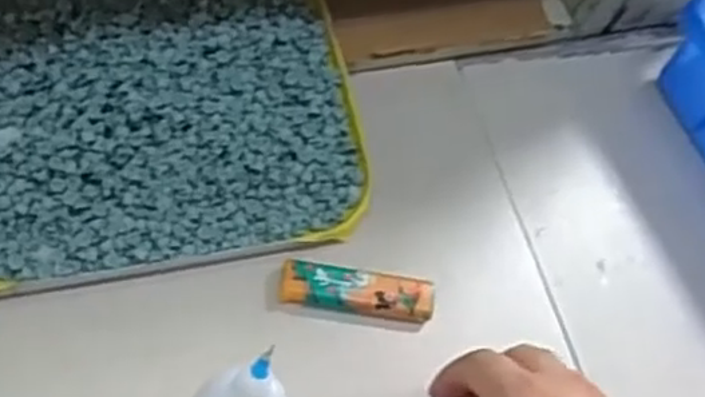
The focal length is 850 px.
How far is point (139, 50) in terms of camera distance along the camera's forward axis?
0.473 meters

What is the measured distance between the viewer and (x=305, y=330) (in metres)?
0.456

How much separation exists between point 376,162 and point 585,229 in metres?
0.123

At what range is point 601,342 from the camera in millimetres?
493

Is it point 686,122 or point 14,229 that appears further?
point 686,122

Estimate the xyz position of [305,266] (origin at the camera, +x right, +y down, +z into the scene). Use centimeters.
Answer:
(-2.6, 3.6, 46.1)

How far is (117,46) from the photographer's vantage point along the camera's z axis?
471 mm

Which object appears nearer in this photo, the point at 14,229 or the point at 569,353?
the point at 14,229

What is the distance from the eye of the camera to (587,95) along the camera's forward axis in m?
0.582

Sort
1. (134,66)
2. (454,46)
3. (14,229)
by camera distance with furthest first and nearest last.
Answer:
(454,46) > (134,66) > (14,229)

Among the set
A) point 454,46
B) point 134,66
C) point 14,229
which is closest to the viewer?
point 14,229

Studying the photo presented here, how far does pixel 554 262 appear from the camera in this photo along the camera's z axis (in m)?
0.513

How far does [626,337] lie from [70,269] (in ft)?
0.979

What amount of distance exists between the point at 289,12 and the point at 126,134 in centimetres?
13.4

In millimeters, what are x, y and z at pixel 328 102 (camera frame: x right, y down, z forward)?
(-17, -55, 510)

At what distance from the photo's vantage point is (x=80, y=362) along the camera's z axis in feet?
1.350

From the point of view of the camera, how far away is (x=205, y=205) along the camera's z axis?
0.459 m

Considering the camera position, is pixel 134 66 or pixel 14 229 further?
pixel 134 66

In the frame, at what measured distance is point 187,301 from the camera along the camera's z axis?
43.8 cm

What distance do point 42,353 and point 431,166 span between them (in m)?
0.252

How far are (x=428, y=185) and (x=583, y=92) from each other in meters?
0.125

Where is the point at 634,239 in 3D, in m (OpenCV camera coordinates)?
(0.153, 0.025, 0.534)

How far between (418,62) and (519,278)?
0.477ft
